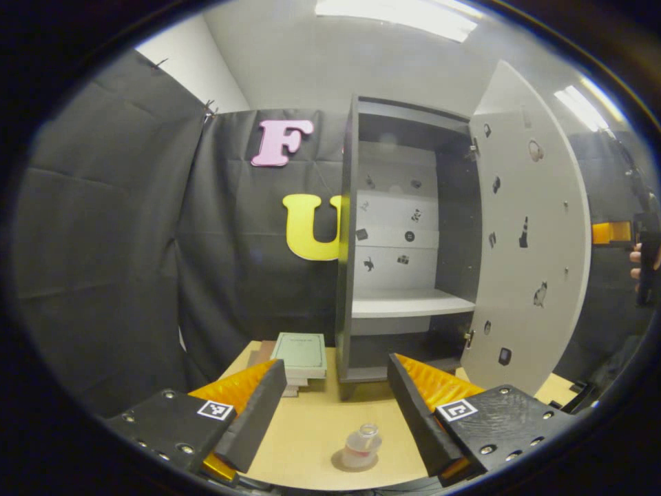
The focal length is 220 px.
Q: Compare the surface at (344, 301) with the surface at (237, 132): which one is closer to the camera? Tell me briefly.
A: The nearer one is the surface at (344, 301).
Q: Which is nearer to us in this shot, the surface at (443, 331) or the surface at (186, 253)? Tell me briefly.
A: Closer: the surface at (443, 331)
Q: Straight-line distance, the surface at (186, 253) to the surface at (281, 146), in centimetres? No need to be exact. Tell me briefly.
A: They're about 74 centimetres apart.
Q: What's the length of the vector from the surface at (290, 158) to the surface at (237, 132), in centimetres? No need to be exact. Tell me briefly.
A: Close to 37 centimetres.
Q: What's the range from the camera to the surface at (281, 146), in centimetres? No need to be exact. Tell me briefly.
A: Looks like 98 centimetres.
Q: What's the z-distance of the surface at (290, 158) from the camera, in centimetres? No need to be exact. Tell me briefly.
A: Close to 98 centimetres.
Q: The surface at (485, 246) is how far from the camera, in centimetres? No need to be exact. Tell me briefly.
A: Maybe 48 centimetres.
